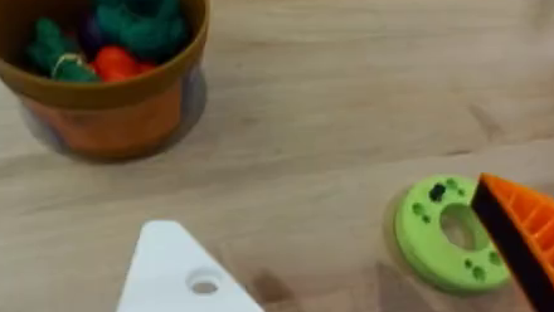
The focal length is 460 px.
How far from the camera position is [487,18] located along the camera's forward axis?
49.9 centimetres

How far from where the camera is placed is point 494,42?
1.570 ft

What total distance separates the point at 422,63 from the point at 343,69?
0.081 metres

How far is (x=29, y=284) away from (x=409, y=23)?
1.342 feet

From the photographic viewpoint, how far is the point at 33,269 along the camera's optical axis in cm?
28.4

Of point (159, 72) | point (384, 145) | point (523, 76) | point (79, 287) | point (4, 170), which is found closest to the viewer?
point (159, 72)

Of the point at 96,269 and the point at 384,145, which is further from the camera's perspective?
the point at 384,145

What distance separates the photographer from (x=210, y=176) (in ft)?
1.120

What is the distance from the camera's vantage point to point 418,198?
13.24 inches

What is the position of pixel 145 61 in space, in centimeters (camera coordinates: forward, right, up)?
(31.0, -8.9, 6.4)

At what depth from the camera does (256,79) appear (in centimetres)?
40.1

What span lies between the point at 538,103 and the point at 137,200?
0.373 metres

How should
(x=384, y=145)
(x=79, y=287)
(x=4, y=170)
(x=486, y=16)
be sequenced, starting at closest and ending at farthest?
(x=79, y=287) → (x=4, y=170) → (x=384, y=145) → (x=486, y=16)

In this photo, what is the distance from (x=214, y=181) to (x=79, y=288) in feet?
0.381

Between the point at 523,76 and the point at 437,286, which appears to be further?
the point at 523,76

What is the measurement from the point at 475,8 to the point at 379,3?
10.9 cm

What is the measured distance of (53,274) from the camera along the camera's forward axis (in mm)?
285

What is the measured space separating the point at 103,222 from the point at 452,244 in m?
0.241

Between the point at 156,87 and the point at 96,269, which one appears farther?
the point at 96,269

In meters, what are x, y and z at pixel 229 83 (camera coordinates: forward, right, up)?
(0.393, -0.041, 0.062)

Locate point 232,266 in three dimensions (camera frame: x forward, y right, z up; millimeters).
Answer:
(307, -30, -75)

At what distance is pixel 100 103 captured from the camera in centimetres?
25.8

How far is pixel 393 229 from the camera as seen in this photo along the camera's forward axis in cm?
34.2
